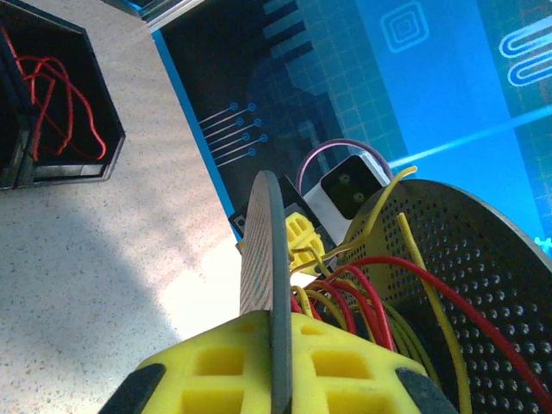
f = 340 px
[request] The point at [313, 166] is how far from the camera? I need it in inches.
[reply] Somewhere near 29.6 inches.
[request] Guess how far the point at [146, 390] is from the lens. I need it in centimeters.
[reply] It's 5.7 centimeters away.
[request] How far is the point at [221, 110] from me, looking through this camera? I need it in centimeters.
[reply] Roughly 77.8 centimeters.
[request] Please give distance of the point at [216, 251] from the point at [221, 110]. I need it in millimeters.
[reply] ~330 millimeters
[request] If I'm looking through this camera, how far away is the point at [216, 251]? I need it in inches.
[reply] I'd say 26.3 inches.
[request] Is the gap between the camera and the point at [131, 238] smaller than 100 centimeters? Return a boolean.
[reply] True
